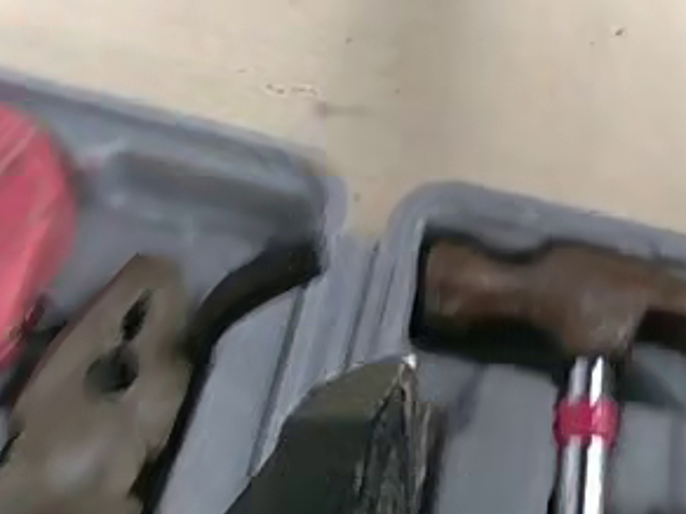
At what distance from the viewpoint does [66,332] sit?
0.17 m

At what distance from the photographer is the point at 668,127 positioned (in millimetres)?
221

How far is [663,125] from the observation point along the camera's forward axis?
8.73 inches

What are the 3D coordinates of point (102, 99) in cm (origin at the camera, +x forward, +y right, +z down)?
(19.9, -4.8, -3.2)

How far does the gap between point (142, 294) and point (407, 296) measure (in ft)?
0.16

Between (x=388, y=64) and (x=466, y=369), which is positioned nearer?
(x=466, y=369)

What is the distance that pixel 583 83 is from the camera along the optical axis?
0.23 m

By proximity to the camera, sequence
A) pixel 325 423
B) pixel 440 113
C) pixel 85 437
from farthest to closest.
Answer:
1. pixel 440 113
2. pixel 85 437
3. pixel 325 423

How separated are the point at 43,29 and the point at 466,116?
0.327 feet

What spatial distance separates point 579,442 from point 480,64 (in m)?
0.11

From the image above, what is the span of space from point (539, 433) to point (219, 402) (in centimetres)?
5.7

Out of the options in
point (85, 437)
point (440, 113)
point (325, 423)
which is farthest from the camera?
point (440, 113)

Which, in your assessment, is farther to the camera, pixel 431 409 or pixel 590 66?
pixel 590 66

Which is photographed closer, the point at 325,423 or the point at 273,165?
the point at 325,423

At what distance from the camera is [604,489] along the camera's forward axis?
6.19 inches

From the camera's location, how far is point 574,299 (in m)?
0.17

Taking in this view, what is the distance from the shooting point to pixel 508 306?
175 mm

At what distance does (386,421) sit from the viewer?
0.268ft

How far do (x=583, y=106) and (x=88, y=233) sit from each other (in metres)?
0.12

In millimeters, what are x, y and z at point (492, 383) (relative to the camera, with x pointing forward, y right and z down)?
(170, 28, 24)

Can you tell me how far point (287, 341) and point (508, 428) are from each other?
4.3 centimetres

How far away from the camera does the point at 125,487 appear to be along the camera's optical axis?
15.5 centimetres

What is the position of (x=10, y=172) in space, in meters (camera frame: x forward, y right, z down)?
(0.187, -0.062, -0.016)
